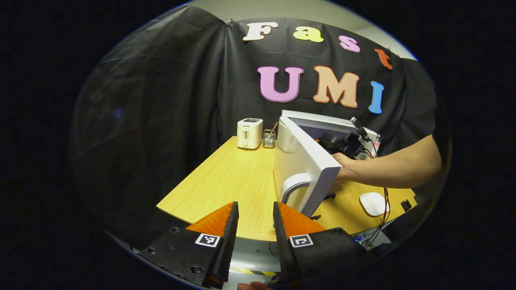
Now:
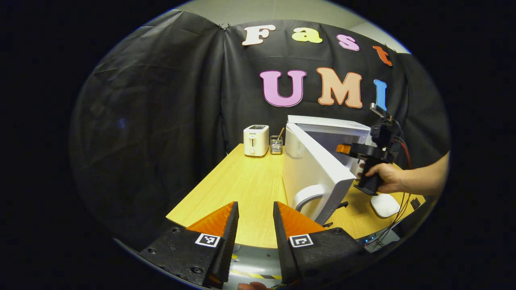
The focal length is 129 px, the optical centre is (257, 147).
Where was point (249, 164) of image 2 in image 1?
[241, 156]
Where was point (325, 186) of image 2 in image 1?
[312, 175]
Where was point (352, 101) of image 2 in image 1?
[347, 100]
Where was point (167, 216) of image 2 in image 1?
[158, 205]
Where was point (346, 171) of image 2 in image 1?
[332, 159]
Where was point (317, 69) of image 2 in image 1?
[315, 67]
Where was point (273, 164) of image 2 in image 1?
[265, 157]
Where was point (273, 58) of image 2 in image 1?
[272, 54]
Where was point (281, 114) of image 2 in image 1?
[276, 109]
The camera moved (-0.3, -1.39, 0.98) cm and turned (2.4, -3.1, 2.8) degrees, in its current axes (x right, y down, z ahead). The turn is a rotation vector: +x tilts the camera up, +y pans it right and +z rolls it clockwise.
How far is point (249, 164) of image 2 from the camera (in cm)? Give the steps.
In image 1: (241, 156)
Lens distortion: small
Corrected for the turn = (241, 156) rotated by (-2.4, 3.1, -2.8) degrees = (249, 162)
Shift in y = 162 - 164 = -2 px, too small to triangulate
Estimated depth: about 65.7 cm
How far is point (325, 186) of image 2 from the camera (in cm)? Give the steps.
In image 1: (312, 175)
Lens distortion: too large to triangulate
Estimated depth: about 13.7 cm
